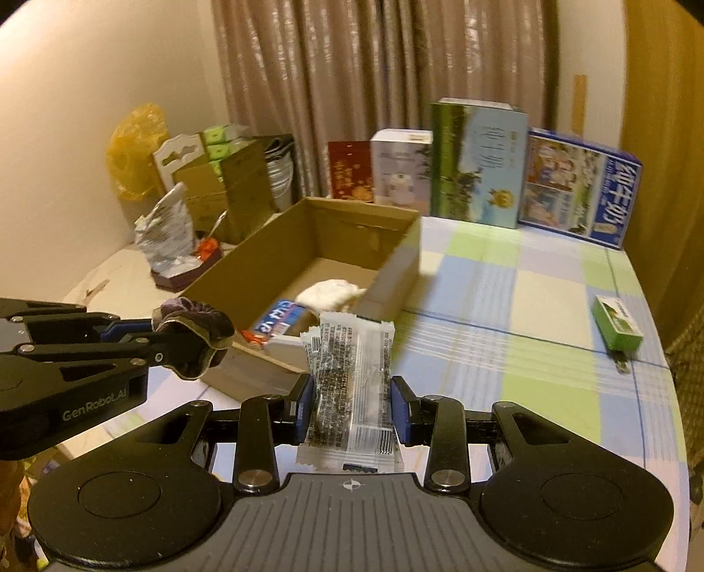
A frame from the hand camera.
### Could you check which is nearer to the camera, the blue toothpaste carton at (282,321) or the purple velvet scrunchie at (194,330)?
purple velvet scrunchie

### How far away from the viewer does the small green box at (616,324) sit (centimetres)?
37.5

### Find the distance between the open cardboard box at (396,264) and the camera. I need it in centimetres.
41.9

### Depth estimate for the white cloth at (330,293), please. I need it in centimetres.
47.4

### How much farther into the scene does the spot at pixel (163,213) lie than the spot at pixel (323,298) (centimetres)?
59.4

